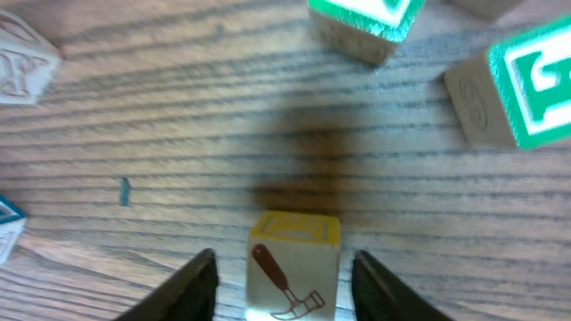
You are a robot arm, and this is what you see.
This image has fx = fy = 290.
To line up with the umbrella-marked cube at 508,86, should the gripper head left or head right?
Answer: right
The white-faced block at 294,242 is where the umbrella-marked cube at 508,86 has to end up. Which way does it move, left or right?
Answer: left
In the image, is the umbrella-marked cube at 508,86 down or up with respect to the white-faced block at 294,242?
Answer: up
